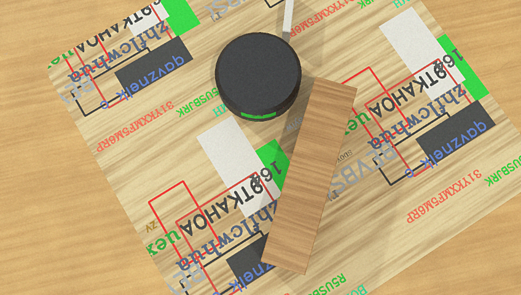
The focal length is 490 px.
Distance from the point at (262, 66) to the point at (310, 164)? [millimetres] 109 mm
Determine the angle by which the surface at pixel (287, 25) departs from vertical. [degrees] 90°
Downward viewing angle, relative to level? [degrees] 79°
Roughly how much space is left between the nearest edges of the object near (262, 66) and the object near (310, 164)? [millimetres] 12 mm
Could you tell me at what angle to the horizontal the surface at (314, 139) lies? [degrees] 0°
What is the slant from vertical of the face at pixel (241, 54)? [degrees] 90°
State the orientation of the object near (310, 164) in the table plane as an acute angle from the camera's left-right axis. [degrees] 73°
